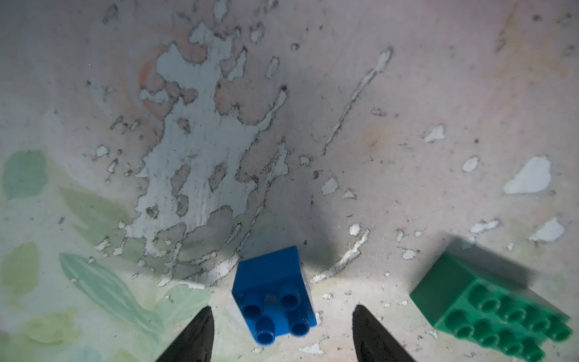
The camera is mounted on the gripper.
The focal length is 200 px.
I'd like the distance from the camera to the small blue brick seen at (x=272, y=291). [m] Leave out the unit.
=> 0.087
You're looking through the wrist camera. How would you move to aim straight at the small blue brick seen at (x=272, y=291) in m?
=> left 0.005, up 0.014
